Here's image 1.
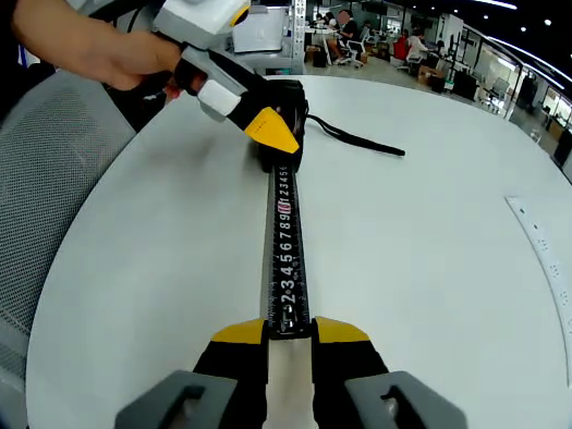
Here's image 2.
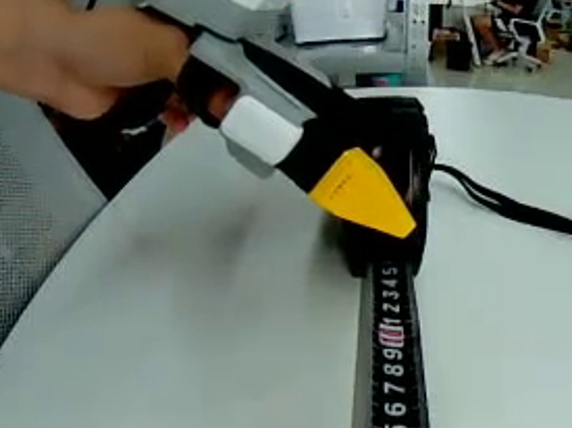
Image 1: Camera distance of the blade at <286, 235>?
16.1cm
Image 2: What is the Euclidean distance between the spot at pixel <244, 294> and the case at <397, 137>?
11.6cm
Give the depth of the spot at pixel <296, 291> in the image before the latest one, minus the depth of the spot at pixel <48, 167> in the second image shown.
-23.9cm
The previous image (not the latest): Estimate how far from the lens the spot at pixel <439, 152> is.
27.9cm
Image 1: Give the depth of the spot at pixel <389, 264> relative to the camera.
16.5cm
